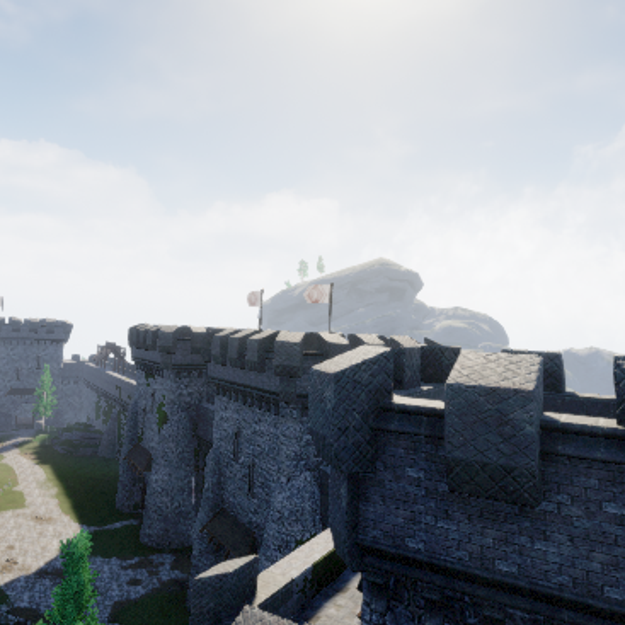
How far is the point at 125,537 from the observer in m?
45.1

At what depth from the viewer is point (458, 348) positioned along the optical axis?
1545 cm

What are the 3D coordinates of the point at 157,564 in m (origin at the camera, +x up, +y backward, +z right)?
(-18.53, -40.88, -11.68)

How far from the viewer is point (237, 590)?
1454 cm

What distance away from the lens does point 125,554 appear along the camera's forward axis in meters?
42.0

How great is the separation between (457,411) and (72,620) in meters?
12.5

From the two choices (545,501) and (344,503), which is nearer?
(545,501)

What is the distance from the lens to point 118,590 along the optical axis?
120ft

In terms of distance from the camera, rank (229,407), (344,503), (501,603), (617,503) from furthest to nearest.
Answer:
1. (229,407)
2. (344,503)
3. (501,603)
4. (617,503)

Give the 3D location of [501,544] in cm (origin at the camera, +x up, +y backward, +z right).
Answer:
(-372, -952, 299)

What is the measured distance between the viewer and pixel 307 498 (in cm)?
2860

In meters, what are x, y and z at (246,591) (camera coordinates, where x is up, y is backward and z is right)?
(-7.33, -14.89, -1.85)

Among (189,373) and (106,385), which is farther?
(106,385)

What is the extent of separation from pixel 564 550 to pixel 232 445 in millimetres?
26827

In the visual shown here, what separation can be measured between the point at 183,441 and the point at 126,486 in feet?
34.3

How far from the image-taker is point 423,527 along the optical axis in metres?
10.1

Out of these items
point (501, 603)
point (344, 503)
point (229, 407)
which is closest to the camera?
point (501, 603)

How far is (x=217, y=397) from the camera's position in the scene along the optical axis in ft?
119

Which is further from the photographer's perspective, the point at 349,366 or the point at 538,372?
the point at 349,366

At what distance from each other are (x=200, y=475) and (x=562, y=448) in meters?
41.4

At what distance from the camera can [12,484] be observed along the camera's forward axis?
5532 cm

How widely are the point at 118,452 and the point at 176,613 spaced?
3839 cm

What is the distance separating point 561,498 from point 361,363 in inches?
147
